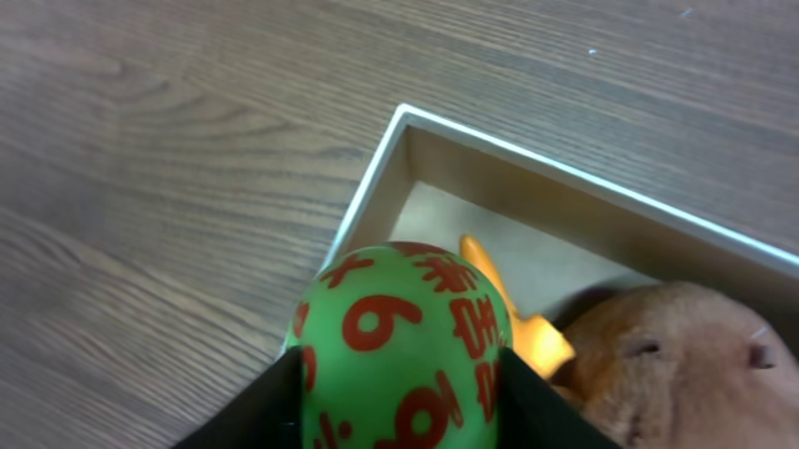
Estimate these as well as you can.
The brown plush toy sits 10.0 centimeters from the gripper's fingertips.
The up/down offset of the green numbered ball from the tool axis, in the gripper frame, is 2.0 centimeters up.
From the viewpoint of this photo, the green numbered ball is 7.8 centimeters away.
